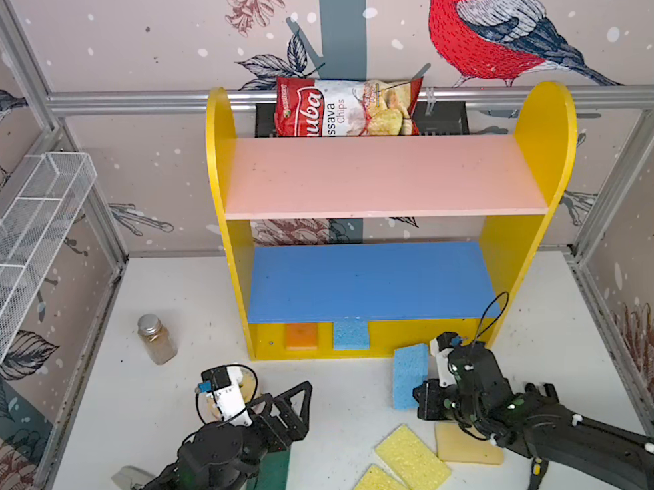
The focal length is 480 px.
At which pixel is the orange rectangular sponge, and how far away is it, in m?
(300, 337), 1.045 m
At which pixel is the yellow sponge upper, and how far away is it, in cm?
(405, 453), 88.8 cm
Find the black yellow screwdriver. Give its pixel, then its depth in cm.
(538, 469), 85.8 cm
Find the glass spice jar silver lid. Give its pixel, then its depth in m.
(160, 344), 0.983 m
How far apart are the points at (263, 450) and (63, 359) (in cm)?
60.7
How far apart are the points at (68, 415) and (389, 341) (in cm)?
69.2
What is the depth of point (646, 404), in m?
1.016
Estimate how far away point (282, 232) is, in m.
1.238
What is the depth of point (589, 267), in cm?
126.5
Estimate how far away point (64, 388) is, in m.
1.038
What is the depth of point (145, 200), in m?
1.190
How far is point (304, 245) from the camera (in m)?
1.259
